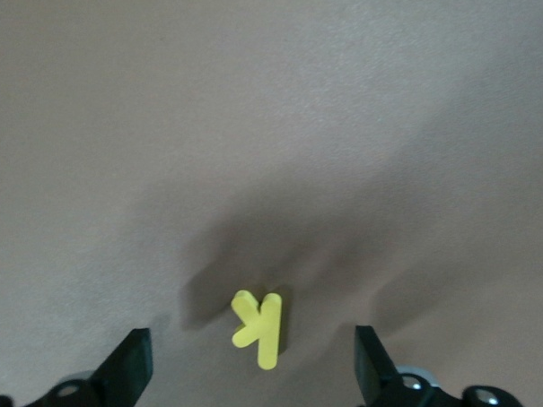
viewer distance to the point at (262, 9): 14.8 cm
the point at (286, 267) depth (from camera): 16.0 cm
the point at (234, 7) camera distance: 14.8 cm
